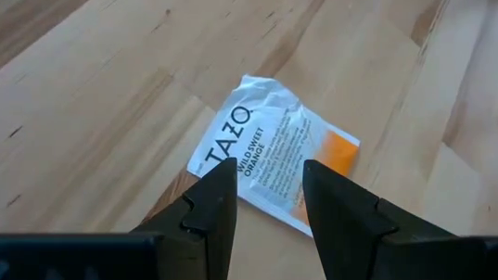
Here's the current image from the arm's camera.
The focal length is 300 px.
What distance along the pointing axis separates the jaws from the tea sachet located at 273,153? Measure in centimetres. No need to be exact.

5

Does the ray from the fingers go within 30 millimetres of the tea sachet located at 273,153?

yes

